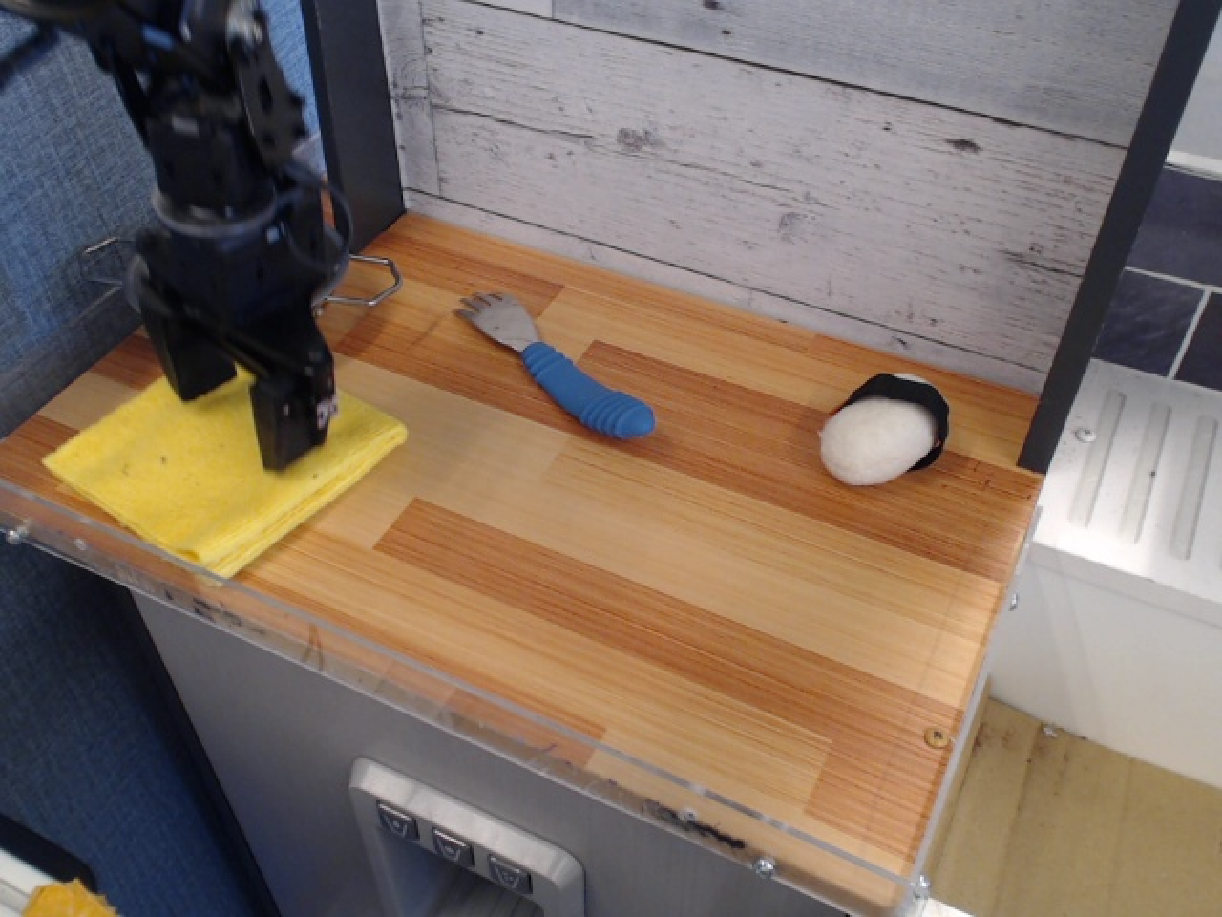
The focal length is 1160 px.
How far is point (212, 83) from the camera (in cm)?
34.5
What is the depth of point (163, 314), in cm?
44.5
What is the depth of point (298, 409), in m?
0.431
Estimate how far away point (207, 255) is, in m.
0.399
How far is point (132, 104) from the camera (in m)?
0.368
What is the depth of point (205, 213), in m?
0.389
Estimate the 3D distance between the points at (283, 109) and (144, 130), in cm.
4.5
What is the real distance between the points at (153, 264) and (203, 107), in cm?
9.0
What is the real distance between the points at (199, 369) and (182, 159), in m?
0.122
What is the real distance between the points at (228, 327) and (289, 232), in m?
0.041
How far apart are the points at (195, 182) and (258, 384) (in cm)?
7.8
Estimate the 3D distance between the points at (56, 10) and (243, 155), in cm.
10.5
